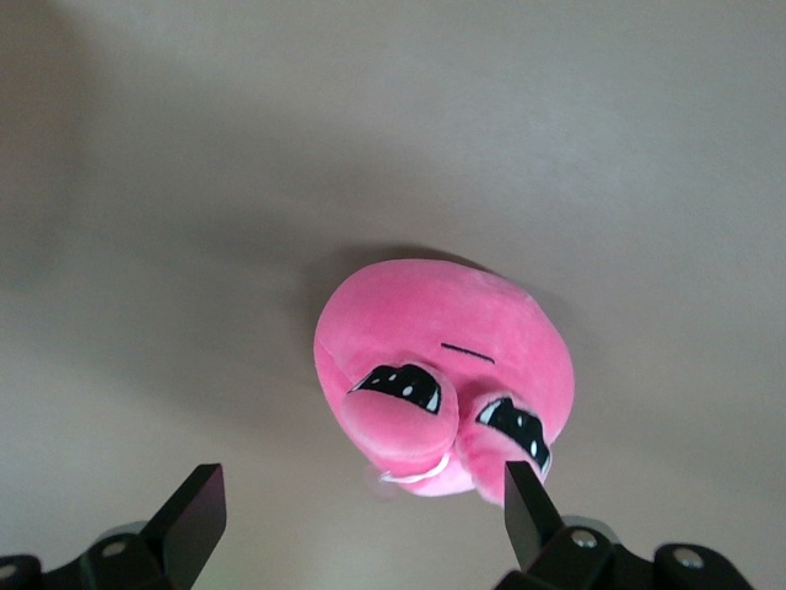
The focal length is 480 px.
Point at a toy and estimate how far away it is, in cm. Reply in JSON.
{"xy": [446, 371], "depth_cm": 26.9}
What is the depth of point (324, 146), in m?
0.367
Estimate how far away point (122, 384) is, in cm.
45.0
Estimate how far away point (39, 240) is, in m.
0.413
